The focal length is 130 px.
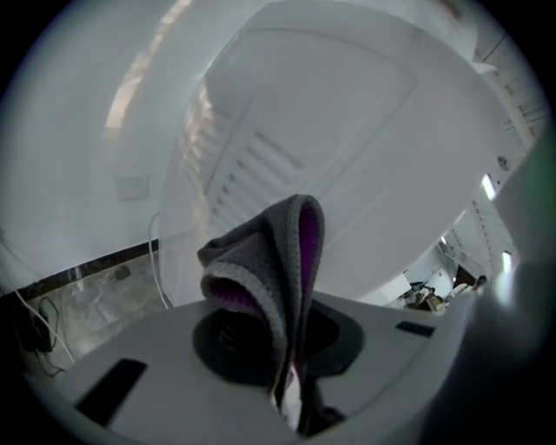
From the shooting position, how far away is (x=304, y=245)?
7.9 cm

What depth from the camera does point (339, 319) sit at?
57 millimetres

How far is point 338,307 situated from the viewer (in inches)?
2.58

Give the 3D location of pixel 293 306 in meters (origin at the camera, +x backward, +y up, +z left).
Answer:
(-0.065, -0.047, -0.008)

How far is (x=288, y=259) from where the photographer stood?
6.7cm

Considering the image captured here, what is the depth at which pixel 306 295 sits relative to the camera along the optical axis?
0.229 ft

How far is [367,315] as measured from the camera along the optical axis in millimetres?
53

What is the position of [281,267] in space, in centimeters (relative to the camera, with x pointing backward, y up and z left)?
(-6.9, -2.5, -0.2)

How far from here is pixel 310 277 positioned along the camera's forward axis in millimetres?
73

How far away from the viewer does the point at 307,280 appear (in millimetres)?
72

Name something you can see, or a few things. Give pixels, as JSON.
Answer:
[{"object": "cloth", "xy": [276, 260]}]
